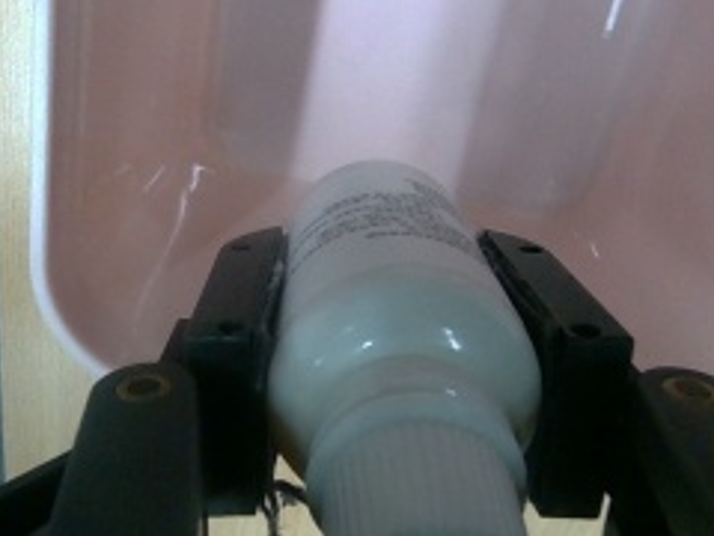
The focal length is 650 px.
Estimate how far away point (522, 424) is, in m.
0.075
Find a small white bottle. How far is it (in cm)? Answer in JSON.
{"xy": [406, 364], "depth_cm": 7.0}
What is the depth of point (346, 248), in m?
0.083
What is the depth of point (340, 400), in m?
0.070
